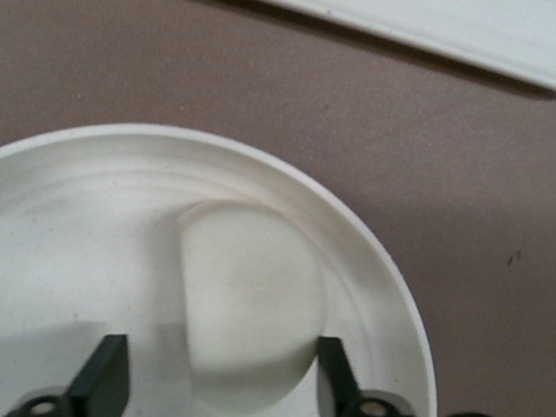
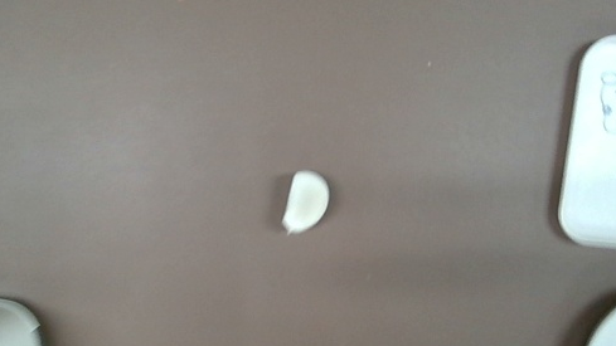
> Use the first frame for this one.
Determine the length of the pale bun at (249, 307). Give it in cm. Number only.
5.8
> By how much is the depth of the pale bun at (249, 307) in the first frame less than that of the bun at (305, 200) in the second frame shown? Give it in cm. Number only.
39.1
